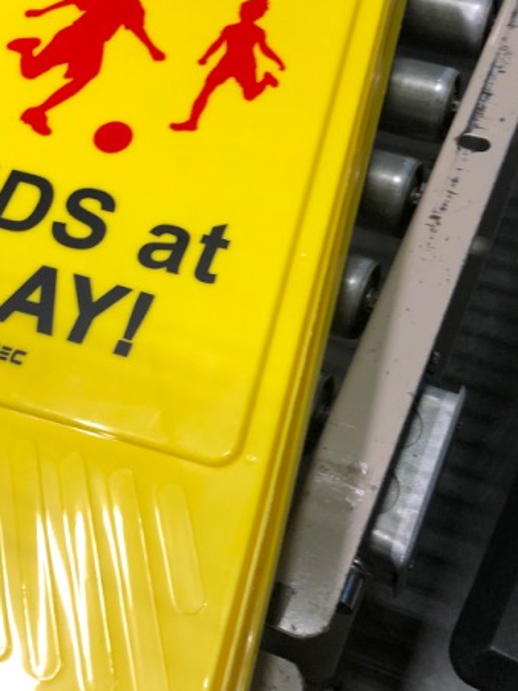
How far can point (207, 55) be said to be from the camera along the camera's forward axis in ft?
2.25

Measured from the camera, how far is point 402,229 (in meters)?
0.78

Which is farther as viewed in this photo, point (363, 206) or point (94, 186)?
point (363, 206)

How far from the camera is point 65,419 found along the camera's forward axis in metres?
0.57

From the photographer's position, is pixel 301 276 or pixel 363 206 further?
pixel 363 206

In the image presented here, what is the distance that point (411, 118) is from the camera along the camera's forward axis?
80cm

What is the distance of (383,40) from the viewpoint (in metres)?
0.72

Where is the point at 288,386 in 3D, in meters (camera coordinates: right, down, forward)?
(0.02, 0.03, 0.58)

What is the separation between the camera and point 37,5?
0.73 meters

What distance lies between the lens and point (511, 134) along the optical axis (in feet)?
2.43

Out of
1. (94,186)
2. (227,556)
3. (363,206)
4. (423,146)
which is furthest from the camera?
(423,146)

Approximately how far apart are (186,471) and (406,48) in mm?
548

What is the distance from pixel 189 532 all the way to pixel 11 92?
0.38m

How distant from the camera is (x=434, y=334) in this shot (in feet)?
2.22

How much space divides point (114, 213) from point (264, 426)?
0.19 m

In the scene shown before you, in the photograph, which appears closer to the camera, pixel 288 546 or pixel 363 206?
pixel 288 546

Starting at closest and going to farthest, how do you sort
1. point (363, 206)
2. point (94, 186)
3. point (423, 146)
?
point (94, 186) < point (363, 206) < point (423, 146)

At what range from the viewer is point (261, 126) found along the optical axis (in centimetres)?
65

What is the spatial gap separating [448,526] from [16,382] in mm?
609

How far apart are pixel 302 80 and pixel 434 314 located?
21cm

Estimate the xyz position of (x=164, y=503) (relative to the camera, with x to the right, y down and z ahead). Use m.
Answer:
(-0.06, 0.10, 0.55)

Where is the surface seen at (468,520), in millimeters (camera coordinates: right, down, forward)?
(239, 199, 1029)

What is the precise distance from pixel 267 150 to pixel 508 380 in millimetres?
558
